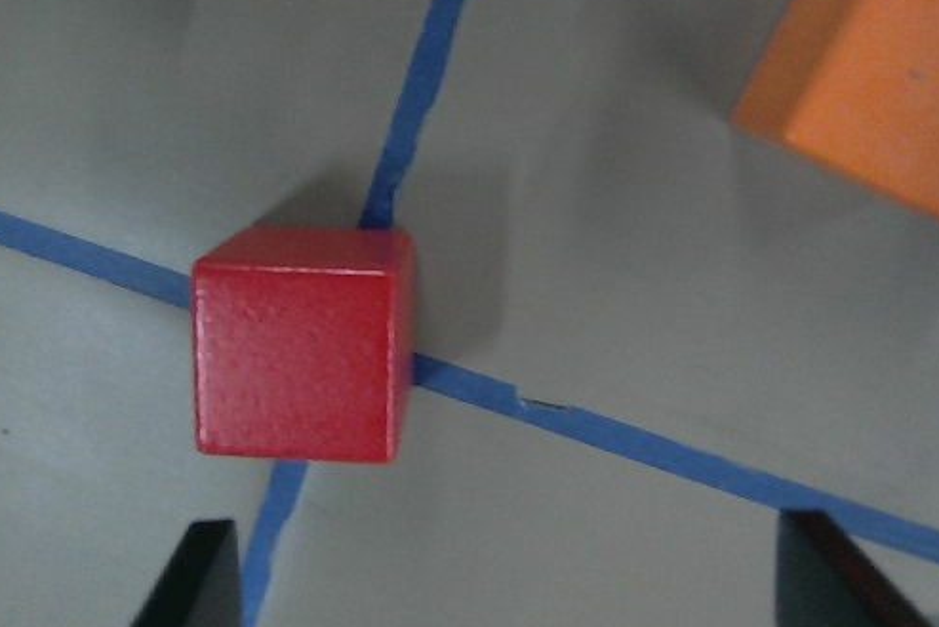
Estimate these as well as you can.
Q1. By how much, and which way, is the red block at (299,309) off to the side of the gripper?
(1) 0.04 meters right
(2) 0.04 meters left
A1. 2

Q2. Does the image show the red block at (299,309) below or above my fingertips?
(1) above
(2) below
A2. 1

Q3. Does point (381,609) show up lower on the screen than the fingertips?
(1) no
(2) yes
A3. 2

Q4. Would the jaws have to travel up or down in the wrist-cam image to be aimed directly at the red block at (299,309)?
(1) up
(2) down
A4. 1

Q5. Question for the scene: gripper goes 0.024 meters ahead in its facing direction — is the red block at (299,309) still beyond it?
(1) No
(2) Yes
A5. 2

